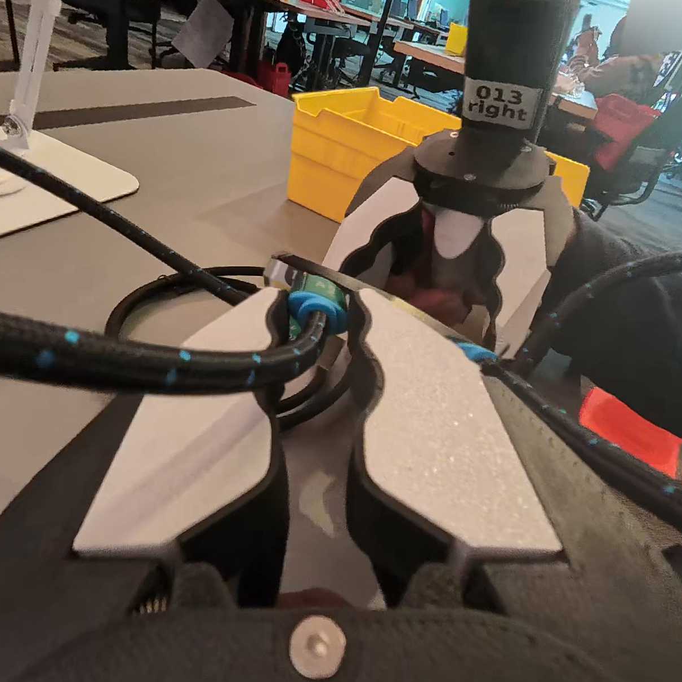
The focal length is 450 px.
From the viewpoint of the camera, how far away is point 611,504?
2.77 inches

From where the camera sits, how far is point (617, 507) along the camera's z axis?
0.231ft

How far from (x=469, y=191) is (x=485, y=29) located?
0.239 ft

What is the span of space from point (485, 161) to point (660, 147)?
2644 mm

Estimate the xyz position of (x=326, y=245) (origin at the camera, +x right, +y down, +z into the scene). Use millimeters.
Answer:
(-15, -92, 431)

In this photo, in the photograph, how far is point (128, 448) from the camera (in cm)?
7.6

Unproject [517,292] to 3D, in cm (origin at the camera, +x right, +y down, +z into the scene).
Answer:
(7.6, -2.2, 20.0)

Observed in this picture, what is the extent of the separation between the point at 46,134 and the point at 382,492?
550 mm

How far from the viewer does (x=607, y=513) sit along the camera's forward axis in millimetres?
70

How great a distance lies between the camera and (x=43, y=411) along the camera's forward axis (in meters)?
0.22

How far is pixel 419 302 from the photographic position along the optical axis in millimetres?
283

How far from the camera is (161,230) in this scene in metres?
0.37

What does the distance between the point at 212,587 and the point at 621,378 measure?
0.36 meters

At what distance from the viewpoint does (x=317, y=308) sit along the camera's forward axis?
0.12 meters

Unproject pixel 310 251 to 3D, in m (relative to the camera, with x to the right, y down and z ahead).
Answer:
(-0.029, -0.083, 0.412)

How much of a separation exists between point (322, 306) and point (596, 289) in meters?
0.10

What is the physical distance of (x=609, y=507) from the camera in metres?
0.07

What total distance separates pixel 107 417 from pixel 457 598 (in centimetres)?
6.4
